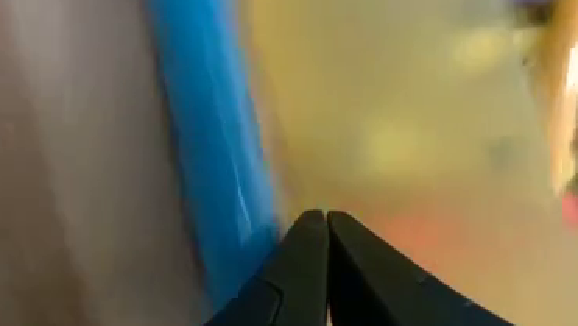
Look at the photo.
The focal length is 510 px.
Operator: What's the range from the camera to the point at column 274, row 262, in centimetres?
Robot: 8.0 centimetres
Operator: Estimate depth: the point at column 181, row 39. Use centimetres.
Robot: 10.1 centimetres
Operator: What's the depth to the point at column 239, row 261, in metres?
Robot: 0.097 metres
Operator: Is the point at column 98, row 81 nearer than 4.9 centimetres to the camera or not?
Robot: nope
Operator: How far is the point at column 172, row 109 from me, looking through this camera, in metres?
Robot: 0.103 metres
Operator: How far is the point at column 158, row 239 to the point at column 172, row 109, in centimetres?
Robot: 2.6 centimetres
